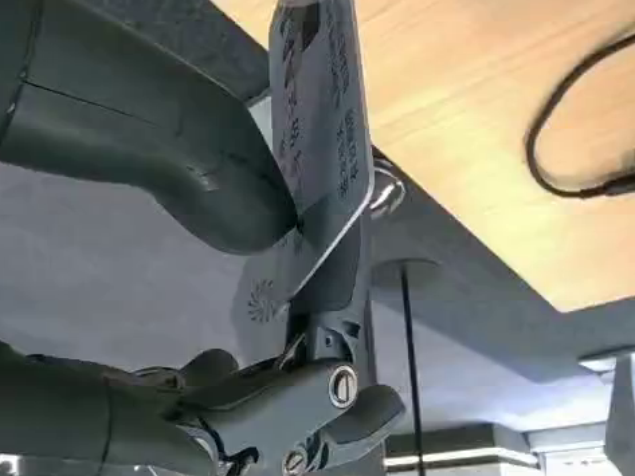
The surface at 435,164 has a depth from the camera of 1.2 feet.
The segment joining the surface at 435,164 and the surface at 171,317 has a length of 8.2 feet.
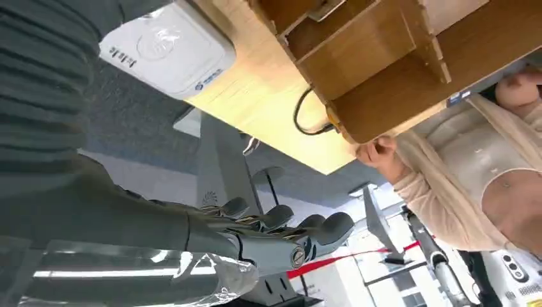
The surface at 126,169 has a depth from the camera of 5.7 feet.
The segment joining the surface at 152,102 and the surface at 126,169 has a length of 2.0 feet.
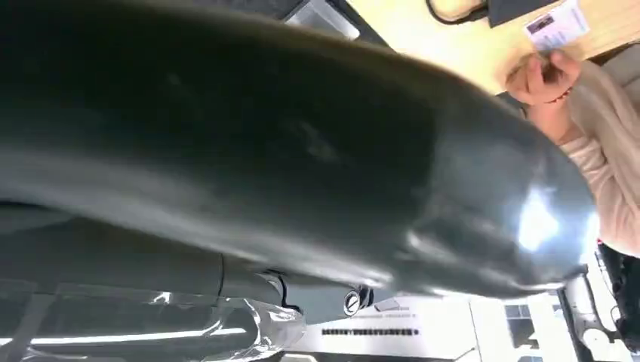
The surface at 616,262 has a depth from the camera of 4.7 feet.
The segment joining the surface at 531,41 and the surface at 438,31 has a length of 0.5 feet.
